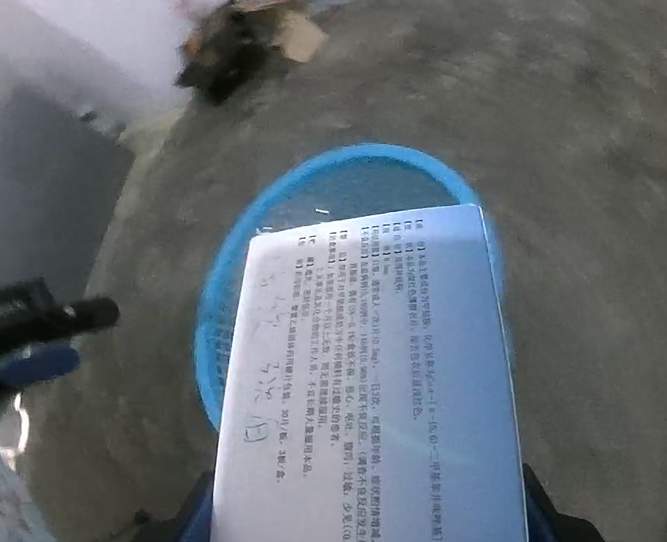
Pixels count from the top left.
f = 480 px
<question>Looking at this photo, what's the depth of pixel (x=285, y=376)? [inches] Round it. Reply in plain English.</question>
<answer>The distance between the lens and pixel (x=285, y=376) is 4in.</answer>
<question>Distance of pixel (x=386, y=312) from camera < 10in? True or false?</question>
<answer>true</answer>
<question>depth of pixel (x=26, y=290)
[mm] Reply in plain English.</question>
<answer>The z-distance from the camera to pixel (x=26, y=290) is 187mm.</answer>
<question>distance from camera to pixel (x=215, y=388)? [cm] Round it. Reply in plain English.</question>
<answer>From the lens, pixel (x=215, y=388) is about 36cm away.</answer>
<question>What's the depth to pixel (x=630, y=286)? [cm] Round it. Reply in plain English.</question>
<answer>From the viewpoint of this photo, pixel (x=630, y=286) is 40cm away.</answer>
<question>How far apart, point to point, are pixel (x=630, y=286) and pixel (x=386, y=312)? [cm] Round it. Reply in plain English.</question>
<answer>The Euclidean distance from pixel (x=630, y=286) to pixel (x=386, y=312) measures 39cm.</answer>
